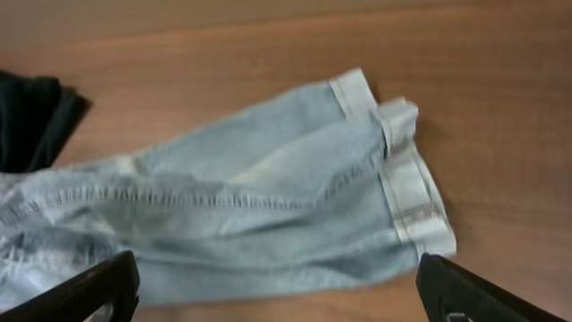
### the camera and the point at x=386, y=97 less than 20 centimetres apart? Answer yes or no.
no

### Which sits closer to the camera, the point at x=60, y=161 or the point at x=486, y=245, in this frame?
the point at x=486, y=245

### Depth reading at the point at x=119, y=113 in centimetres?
40.8 centimetres

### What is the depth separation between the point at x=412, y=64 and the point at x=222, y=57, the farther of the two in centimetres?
8.2 centimetres

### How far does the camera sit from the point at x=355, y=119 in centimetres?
27.2 centimetres

